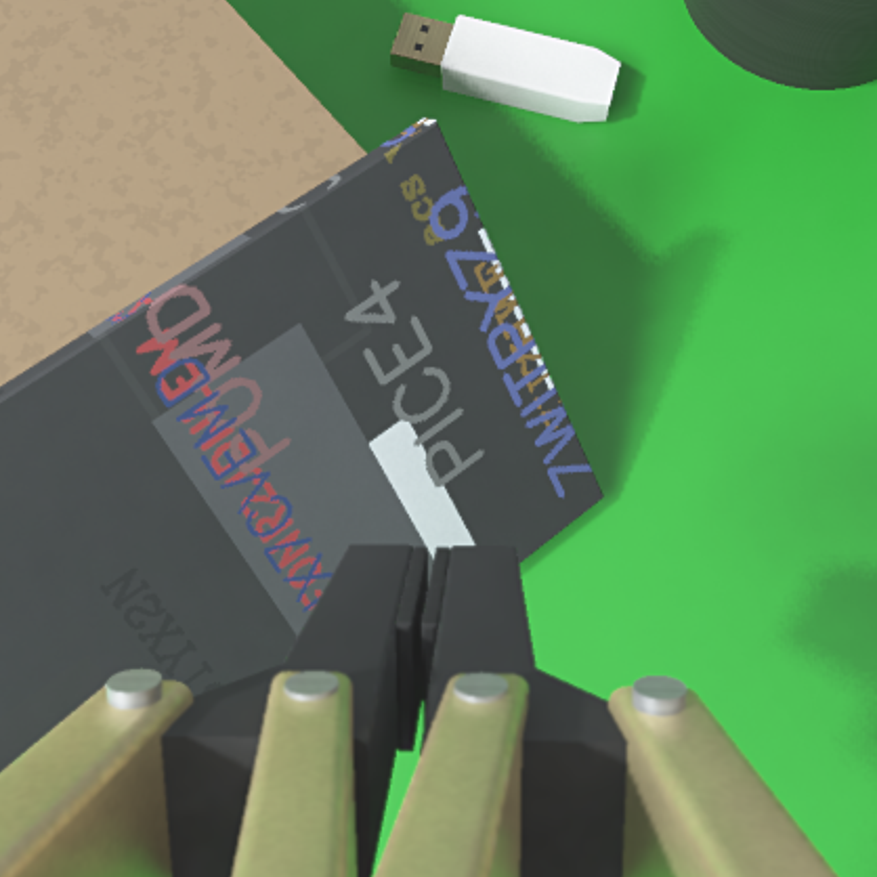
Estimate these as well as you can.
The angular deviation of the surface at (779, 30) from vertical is 8°.
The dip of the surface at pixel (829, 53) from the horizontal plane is 82°.
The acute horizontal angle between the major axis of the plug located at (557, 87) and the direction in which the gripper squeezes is 13°.
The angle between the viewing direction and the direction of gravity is 23°.
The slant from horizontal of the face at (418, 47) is 1°.
